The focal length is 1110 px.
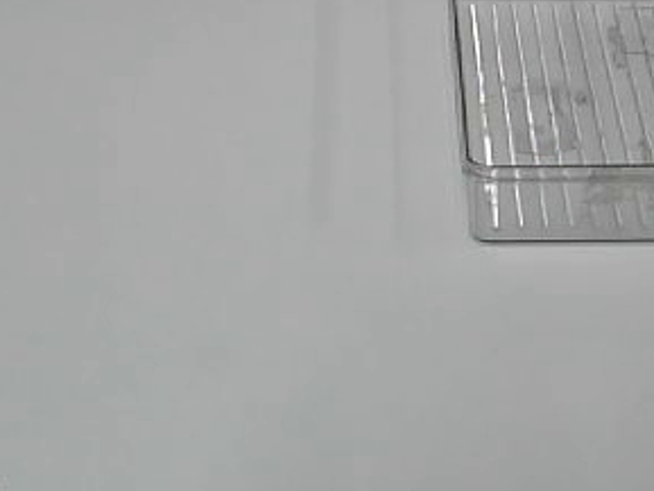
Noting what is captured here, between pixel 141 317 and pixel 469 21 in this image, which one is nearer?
pixel 141 317

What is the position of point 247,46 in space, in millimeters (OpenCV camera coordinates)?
(-39, -99, 567)

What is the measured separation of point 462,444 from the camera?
409mm

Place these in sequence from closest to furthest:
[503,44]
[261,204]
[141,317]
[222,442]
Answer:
[222,442] → [141,317] → [261,204] → [503,44]

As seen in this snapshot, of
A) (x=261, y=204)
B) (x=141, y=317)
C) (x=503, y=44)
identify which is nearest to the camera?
(x=141, y=317)

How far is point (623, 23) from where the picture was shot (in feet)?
1.866

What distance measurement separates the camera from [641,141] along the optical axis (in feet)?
1.680

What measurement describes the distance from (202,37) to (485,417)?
0.259 meters

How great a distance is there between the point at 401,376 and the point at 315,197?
103mm

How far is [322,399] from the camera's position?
1.396 ft

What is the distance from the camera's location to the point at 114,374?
1.437 feet

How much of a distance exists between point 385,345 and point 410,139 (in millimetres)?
119

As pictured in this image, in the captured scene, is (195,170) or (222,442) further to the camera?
(195,170)

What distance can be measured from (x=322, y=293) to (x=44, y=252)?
117 millimetres

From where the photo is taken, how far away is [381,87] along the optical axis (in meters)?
0.543

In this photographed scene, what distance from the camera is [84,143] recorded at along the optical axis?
0.524 metres

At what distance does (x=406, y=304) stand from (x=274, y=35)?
184mm

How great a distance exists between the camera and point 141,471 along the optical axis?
409 mm

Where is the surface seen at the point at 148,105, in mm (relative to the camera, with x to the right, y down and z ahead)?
(-83, -66, 540)

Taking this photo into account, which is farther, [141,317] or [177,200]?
[177,200]

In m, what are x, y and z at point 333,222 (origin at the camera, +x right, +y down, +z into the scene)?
(0.003, -0.010, 0.486)

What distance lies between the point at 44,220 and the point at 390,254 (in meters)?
0.148

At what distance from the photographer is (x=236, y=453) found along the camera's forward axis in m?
0.412
